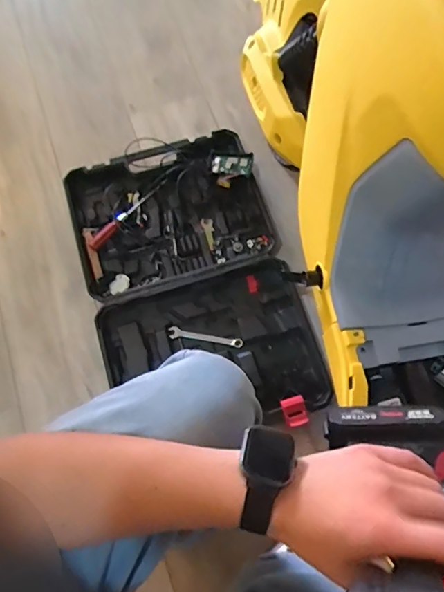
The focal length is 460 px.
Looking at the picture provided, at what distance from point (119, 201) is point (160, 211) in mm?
94

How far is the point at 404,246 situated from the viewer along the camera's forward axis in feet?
2.014

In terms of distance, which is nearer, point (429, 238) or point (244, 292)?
point (429, 238)

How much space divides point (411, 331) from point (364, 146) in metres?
0.285

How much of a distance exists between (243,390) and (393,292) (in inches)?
12.84

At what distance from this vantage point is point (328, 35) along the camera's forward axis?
24.67 inches

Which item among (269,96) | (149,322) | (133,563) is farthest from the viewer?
(149,322)

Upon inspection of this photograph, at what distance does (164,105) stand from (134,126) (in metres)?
0.089

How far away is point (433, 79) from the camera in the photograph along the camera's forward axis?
0.432m

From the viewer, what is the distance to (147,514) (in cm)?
34.4

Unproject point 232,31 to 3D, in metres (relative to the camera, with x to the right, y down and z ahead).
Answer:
(0.025, -0.616, 1.062)

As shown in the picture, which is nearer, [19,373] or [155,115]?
[19,373]

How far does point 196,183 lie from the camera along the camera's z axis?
1.008m

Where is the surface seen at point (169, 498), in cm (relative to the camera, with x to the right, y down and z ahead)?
(-4.0, 15.2, 34.2)

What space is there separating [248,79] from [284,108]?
0.136 m

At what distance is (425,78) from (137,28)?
85.8 centimetres

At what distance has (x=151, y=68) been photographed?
1083 mm

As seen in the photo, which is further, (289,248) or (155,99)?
(155,99)

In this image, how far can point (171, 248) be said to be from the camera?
97.5 centimetres

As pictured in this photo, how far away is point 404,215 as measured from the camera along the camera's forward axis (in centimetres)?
58.6

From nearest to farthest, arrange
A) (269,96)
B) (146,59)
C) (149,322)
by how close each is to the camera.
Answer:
(269,96)
(149,322)
(146,59)

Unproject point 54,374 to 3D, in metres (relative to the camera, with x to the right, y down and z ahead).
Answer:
(-0.371, 0.174, 1.009)

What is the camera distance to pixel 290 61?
781mm
